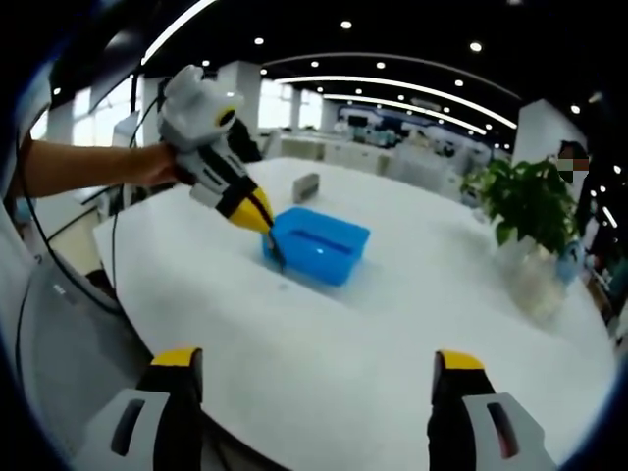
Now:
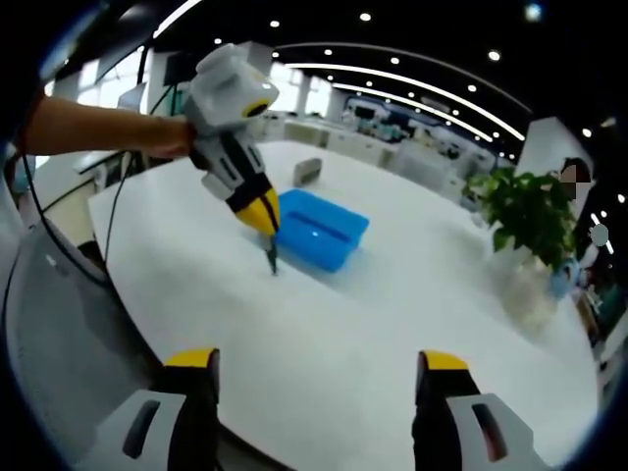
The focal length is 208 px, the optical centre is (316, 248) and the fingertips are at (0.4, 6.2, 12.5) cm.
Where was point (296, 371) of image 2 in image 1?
[307, 383]
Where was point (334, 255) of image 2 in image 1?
[338, 269]
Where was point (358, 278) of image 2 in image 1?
[364, 288]
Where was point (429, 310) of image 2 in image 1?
[437, 312]
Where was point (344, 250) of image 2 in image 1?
[348, 263]
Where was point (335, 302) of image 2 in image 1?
[341, 315]
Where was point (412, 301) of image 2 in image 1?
[419, 305]
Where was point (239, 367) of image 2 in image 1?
[249, 381]
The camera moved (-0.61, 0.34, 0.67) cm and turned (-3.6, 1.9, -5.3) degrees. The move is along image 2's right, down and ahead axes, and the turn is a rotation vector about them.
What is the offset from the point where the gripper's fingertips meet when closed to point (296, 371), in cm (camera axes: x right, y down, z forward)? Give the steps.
Match in image 1: (307, 383)
Lens distortion: too large to triangulate
Estimated depth ≈ 18.6 cm
Right of the camera ≈ -2.1 cm
Down from the camera ≈ 12.6 cm
From the fingertips = (right, down, depth) - fingertips = (-2.1, 12.6, 18.6) - (0.4, 6.2, 12.5) = (-2.5, 6.4, 6.1) cm
Is that point where the fingertips would close? no
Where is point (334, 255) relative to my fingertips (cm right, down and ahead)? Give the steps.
Match in image 1: (338, 269)
Lens distortion: small
With the camera's turn undone = (338, 269) rotated by (3.6, -1.9, 5.3) degrees = (330, 257)
Disparity in x = 330 - 334 = -4 px, too small to triangulate
Estimated depth ≈ 29.7 cm
Right of the camera = (x - centre x) * depth / focal length = (334 - 316) * 29.7 / 208 = 2.6 cm
Down from the camera = (y - centre y) * depth / focal length = (255 - 248) * 29.7 / 208 = 1.0 cm
From the fingertips = (right, down, depth) - fingertips = (2.6, 1.0, 29.7) - (0.4, 6.2, 12.5) = (2.2, -5.2, 17.2) cm
Is that point where the fingertips would close? no
